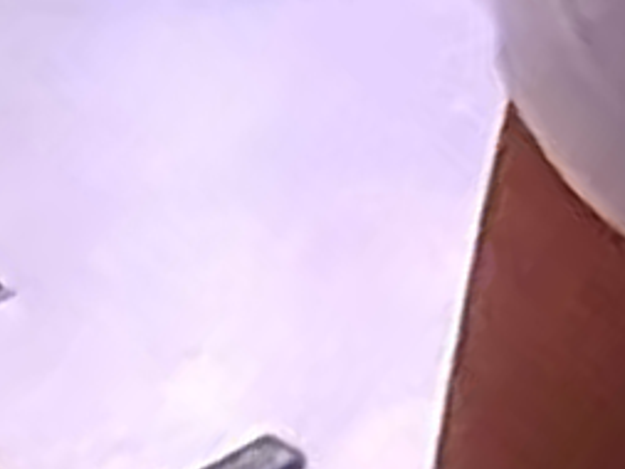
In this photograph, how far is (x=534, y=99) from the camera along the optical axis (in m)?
0.292

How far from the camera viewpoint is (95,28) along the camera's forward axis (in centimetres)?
142.1

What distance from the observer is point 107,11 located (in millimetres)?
1439

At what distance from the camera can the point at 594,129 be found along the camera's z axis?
10.98 inches

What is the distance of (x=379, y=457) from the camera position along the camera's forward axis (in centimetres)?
86.0
